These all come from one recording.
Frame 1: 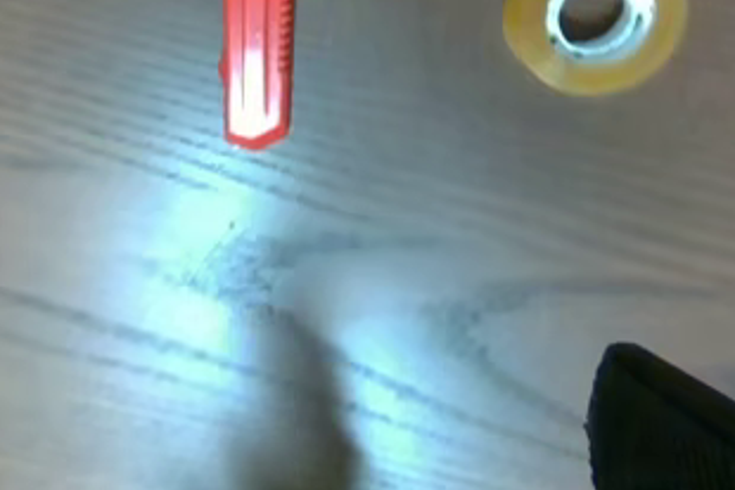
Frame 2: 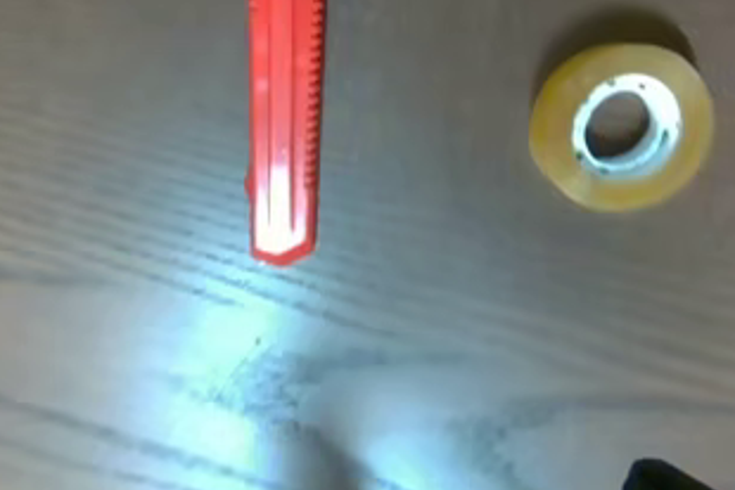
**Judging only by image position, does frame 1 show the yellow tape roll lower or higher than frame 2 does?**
higher

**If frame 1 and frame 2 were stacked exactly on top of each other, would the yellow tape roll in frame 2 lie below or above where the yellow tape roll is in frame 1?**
below

